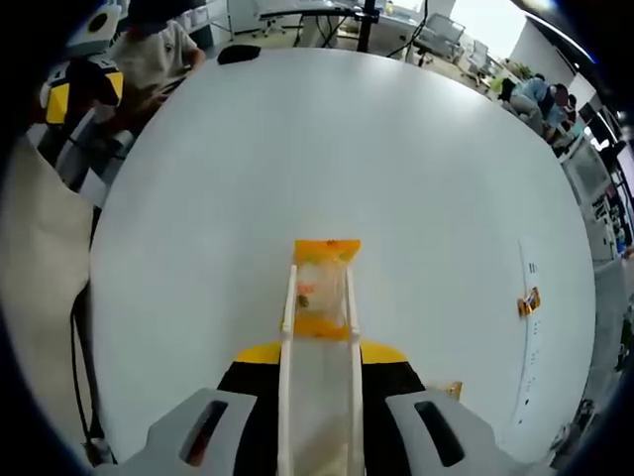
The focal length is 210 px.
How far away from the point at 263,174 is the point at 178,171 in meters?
0.105

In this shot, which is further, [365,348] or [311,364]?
[311,364]

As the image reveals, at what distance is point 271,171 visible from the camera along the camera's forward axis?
0.187 m

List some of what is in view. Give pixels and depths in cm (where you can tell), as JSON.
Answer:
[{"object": "small orange scrap", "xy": [528, 301]}, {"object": "white table", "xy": [347, 149], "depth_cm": 20.2}]

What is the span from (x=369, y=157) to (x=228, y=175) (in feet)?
0.475

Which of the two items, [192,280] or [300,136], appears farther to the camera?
[300,136]

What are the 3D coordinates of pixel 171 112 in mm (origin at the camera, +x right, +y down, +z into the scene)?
(-243, -216, 224)

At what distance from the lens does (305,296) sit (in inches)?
5.17

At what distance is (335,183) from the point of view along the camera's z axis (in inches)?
7.32

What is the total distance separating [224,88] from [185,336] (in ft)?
1.144

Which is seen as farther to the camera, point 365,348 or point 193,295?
point 193,295

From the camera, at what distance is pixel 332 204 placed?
0.179m

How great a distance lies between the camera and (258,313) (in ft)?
0.479

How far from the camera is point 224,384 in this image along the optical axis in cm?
6.1

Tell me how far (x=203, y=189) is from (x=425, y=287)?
0.731ft

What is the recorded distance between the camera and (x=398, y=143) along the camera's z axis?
21.2cm

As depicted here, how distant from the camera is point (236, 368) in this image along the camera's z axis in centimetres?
7.2

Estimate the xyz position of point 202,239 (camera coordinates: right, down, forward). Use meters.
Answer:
(-0.103, -0.005, 0.161)
